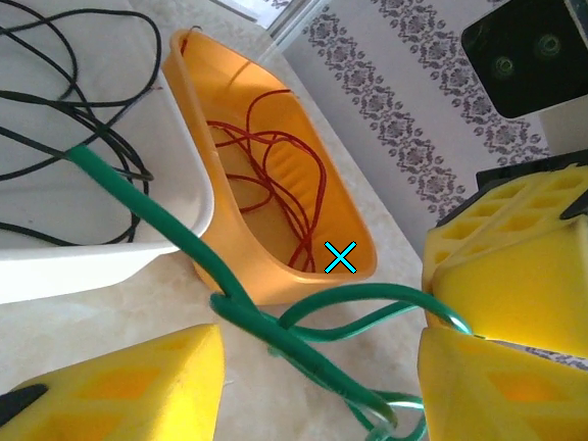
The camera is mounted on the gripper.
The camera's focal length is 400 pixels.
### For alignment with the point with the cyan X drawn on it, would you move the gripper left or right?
right

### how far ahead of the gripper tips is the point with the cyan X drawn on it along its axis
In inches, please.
9.2

